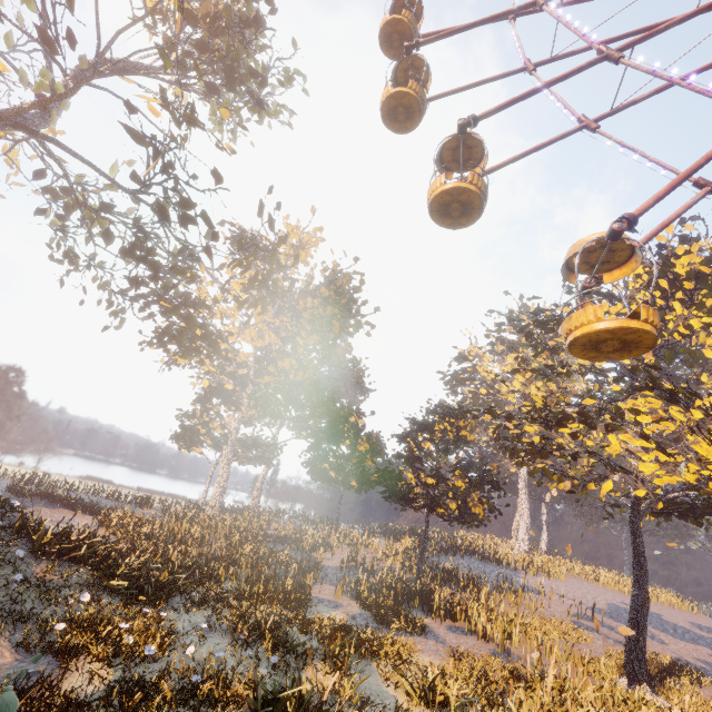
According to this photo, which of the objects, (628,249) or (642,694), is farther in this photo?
(642,694)

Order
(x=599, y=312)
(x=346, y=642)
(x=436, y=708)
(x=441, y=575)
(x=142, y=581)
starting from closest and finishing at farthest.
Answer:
(x=599, y=312) < (x=436, y=708) < (x=346, y=642) < (x=142, y=581) < (x=441, y=575)

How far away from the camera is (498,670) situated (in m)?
13.4

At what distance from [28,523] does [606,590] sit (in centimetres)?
4694

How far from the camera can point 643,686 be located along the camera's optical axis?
14.0 meters

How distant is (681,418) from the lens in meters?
13.3

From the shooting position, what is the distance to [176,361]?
3034cm

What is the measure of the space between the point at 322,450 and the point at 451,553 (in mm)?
15678

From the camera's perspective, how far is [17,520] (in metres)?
11.3

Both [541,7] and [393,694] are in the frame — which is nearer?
[393,694]

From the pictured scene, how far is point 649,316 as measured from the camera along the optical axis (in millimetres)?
7051

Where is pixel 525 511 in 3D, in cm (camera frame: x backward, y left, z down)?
(-4991, -2378, 2176)

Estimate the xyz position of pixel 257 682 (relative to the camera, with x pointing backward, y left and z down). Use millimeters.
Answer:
(-8297, 2295, 7610)

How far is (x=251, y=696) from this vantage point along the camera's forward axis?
8766 millimetres

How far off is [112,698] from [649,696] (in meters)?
17.0

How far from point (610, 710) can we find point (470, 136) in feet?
61.0

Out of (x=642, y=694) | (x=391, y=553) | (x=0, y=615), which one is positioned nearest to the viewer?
(x=0, y=615)

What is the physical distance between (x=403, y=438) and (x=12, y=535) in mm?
20607

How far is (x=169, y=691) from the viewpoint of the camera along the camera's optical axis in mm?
8109

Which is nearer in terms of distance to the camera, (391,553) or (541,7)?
(541,7)

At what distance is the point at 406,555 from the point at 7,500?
24.3m

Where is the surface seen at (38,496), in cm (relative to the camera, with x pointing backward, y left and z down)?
(-2606, 2325, 1030)

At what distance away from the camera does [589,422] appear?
15.5 metres
